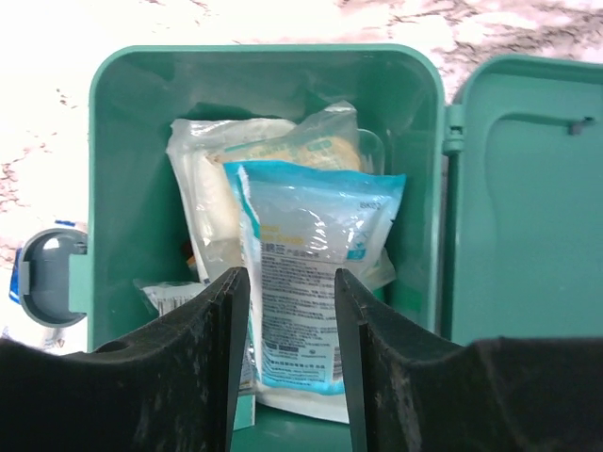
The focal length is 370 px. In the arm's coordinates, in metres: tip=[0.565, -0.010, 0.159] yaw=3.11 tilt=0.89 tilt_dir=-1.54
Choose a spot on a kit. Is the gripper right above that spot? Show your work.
Kit: at (104, 141)
Spot straight below the gripper: (301, 266)
Error right in the picture ≈ -0.090 m
Error up in the picture ≈ 0.062 m
Picture right, in the arm's axes = (cos(yaw), sin(yaw)) = (cos(3.11), sin(3.11)) = (-1.000, 0.032)
Picture up, in the arm's axes = (-sin(yaw), cos(yaw)) = (-0.032, -1.000)
Move = error right × picture right + error up × picture up = -0.090 × (-1.000, 0.032) + 0.062 × (-0.032, -1.000) = (0.088, -0.065) m
New position = tip + move = (0.565, -0.010) + (0.088, -0.065) = (0.653, -0.075) m
Distance to move = √(0.088² + (-0.065)²) = 0.109 m
Lined up (within 0.02 m)? 0.109 ≥ 0.02, so no
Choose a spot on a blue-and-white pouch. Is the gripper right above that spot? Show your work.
Blue-and-white pouch: at (312, 244)
Spot straight below the gripper: (301, 266)
Error right in the picture ≈ 0.006 m
Error up in the picture ≈ 0.012 m
Picture right, in the arm's axes = (cos(yaw), sin(yaw)) = (cos(3.11), sin(3.11)) = (-1.000, 0.032)
Picture up, in the arm's axes = (-sin(yaw), cos(yaw)) = (-0.032, -1.000)
Move = error right × picture right + error up × picture up = 0.006 × (-1.000, 0.032) + 0.012 × (-0.032, -1.000) = (-0.006, -0.012) m
New position = tip + move = (0.565, -0.010) + (-0.006, -0.012) = (0.559, -0.022) m
Distance to move = √((-0.006)² + (-0.012)²) = 0.013 m
Lined up (within 0.02 m)? 0.013 < 0.02, so yes
